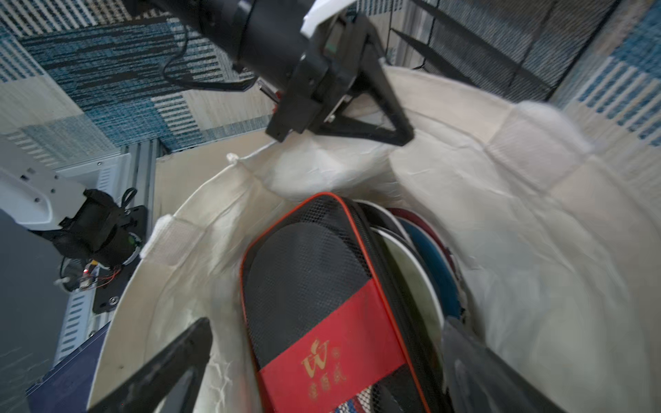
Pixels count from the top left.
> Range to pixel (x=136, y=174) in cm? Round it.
approx. 57cm
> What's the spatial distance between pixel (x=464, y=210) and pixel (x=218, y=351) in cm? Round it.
approx. 28cm
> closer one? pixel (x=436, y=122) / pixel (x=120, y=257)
pixel (x=436, y=122)
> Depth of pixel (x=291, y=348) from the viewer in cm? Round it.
approx. 24cm
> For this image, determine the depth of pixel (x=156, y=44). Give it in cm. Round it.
approx. 49cm
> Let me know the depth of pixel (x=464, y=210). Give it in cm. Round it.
approx. 20cm
